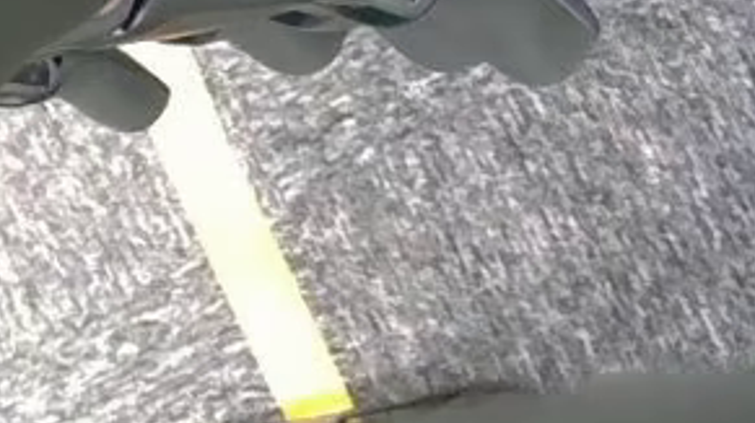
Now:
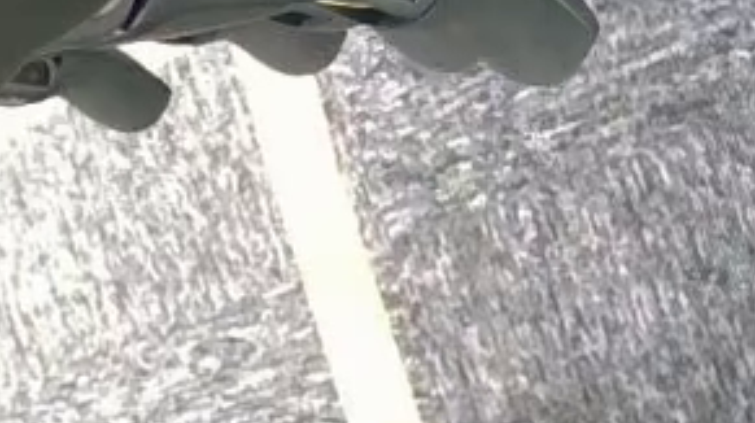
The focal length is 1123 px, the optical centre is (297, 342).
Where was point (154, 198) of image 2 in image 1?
[51, 195]
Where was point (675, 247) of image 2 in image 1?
[558, 174]
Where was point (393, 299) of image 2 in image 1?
[297, 261]
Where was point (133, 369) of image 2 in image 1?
[53, 366]
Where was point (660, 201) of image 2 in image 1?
[538, 131]
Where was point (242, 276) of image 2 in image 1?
[148, 260]
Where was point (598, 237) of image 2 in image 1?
[484, 174]
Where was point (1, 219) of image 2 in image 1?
out of view
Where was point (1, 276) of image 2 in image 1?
out of view
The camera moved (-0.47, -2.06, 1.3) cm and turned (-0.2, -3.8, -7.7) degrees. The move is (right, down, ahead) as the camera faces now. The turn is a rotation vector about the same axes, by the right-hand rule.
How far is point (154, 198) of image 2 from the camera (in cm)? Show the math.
In image 1: (51, 195)
Lens distortion: small
Corrected for the turn = (51, 195) rotated by (0.2, 3.8, 7.7) degrees = (150, 166)
Parallax in y = 166 - 198 = -32 px
Pixels from centre = 166 - 342 = -176 px
Depth = (focal length · move down - pixels from centre · move ahead) / parallax = (1123 · (-2.06) - (-176) · 1.3) / (-32) = (-2313.38 - (-228.8)) / (-32) = -2084.58 / (-32) = 65.1 cm
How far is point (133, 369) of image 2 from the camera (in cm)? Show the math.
In image 1: (53, 366)
Lens distortion: small
Corrected for the turn = (53, 366) rotated by (0.2, 3.8, 7.7) degrees = (129, 334)
Parallax in y = 334 - 369 = -35 px
Pixels from centre = 334 - 342 = -8 px
Depth = (focal length · move down - pixels from centre · move ahead) / parallax = (1123 · (-2.06) - (-8) · 1.3) / (-35) = (-2313.38 - (-10.4)) / (-35) = -2302.98 / (-35) = 65.8 cm
